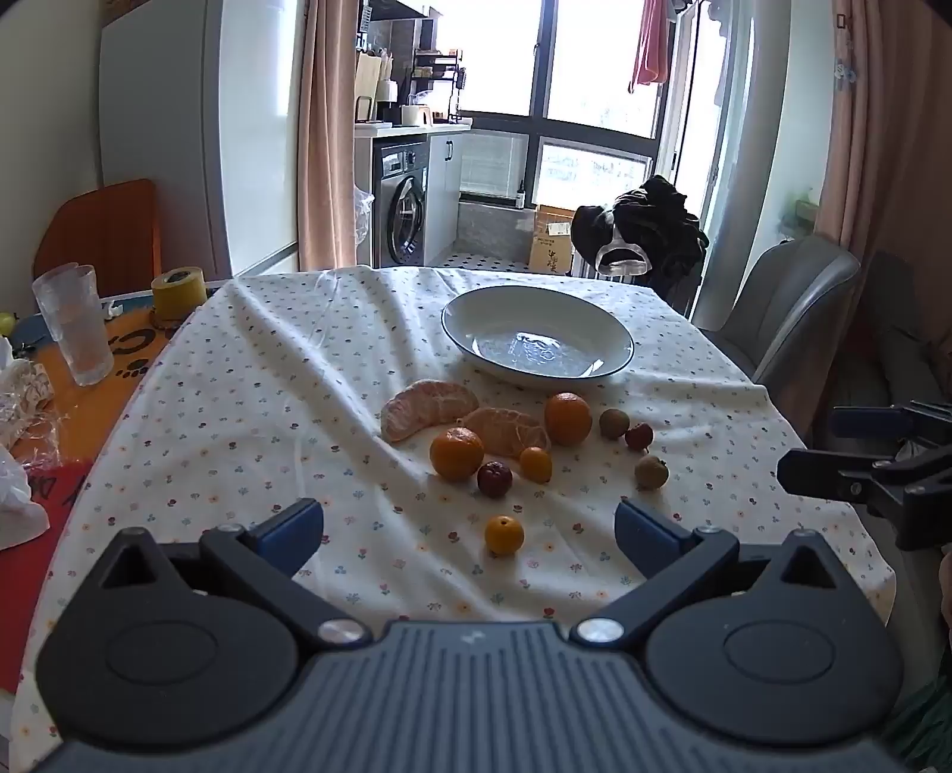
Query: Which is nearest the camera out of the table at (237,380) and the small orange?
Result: The small orange.
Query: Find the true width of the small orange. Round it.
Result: 0.03 metres.
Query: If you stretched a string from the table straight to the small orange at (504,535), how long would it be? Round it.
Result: 0.30 metres.
